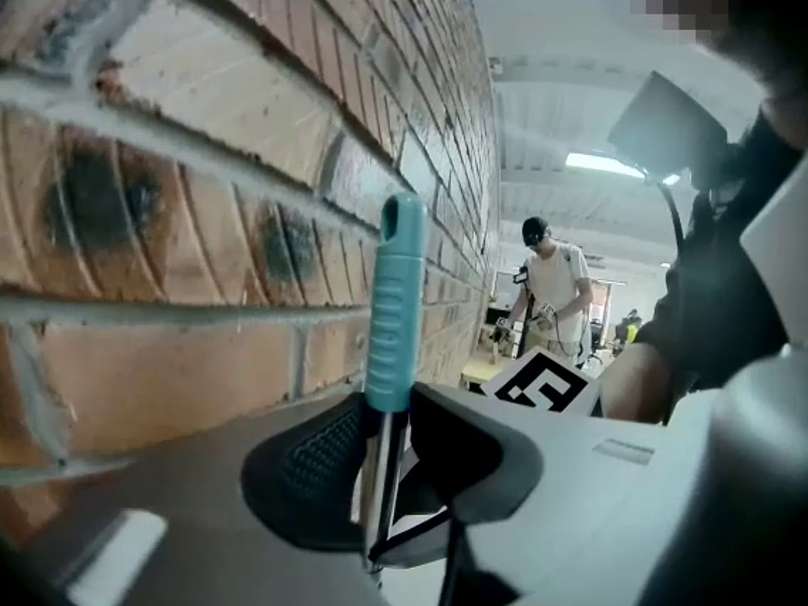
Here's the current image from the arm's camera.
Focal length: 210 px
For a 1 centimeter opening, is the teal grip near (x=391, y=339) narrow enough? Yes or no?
No.
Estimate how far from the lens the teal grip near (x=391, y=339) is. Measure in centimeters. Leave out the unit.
9.2
